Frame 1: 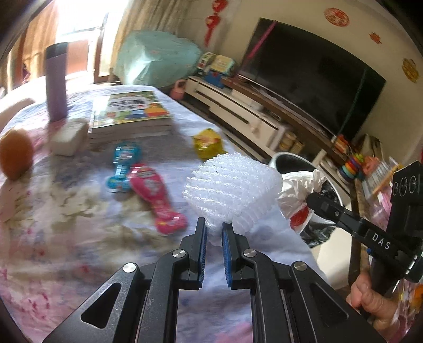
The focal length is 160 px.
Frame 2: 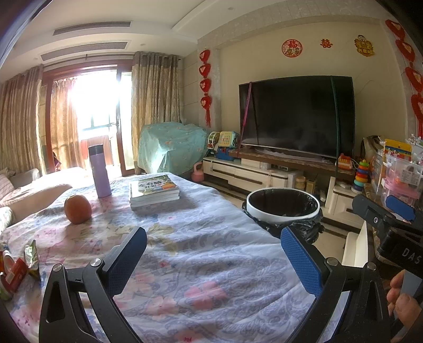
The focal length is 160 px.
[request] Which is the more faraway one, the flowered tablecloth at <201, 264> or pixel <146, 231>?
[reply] pixel <146, 231>
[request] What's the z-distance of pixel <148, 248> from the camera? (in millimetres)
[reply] 268
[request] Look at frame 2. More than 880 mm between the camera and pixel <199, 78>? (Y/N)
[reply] Y.
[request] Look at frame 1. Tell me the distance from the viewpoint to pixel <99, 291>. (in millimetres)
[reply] 47
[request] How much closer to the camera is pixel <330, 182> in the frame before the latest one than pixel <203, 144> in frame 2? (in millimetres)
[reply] 1771
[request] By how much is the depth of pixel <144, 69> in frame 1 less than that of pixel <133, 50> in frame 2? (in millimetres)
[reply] 559
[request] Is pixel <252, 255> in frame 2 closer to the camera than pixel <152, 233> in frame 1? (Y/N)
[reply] N.
